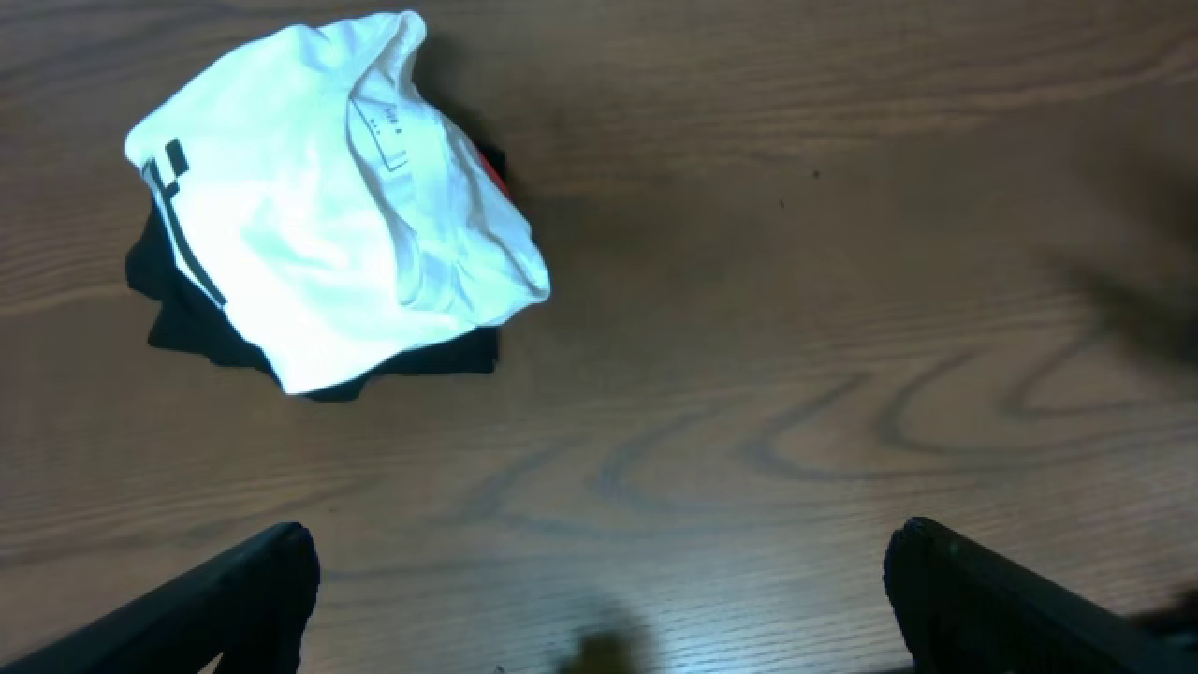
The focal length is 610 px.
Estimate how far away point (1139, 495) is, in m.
0.428
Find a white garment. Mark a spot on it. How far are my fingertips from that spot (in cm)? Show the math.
Where the fingertips would meet: pixel (597, 553), depth ≈ 9.5 cm
White garment: pixel (350, 231), depth ≈ 34.2 cm
Ahead = object depth - fingertip depth = 34.2 - 9.5 = 24.7 cm
Right of the fingertips ≈ -14.2 cm
Down from the fingertips ≈ -9.4 cm
Distance = sqrt(ahead^2 + right^2 + down^2) = sqrt(24.7^2 + (-14.2)^2 + (-9.4)^2) = 30.0 cm
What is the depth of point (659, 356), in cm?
45.8
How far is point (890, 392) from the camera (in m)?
0.448
